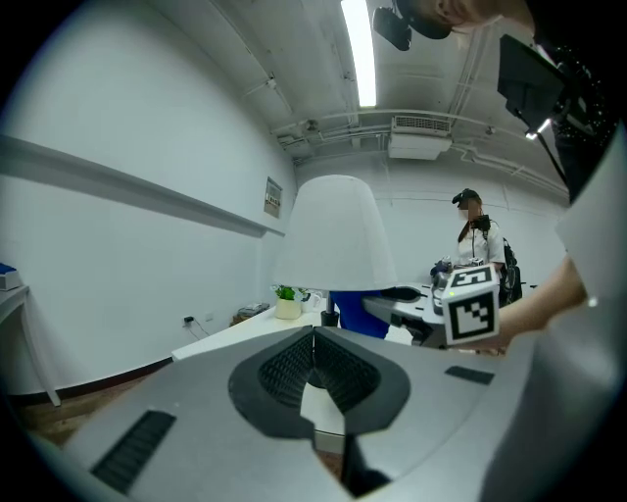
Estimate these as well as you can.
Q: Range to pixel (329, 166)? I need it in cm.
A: Close to 269.0 centimeters.
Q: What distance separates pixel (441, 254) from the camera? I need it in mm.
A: Roughly 2121 millimeters from the viewpoint.
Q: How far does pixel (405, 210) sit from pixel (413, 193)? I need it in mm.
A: Roughly 373 millimeters in a straight line.
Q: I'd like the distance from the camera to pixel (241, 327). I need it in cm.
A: Close to 44.7 centimeters.
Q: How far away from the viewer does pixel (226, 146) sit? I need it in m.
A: 1.271 meters, roughly.
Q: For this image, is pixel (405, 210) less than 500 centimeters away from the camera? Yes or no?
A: Yes.
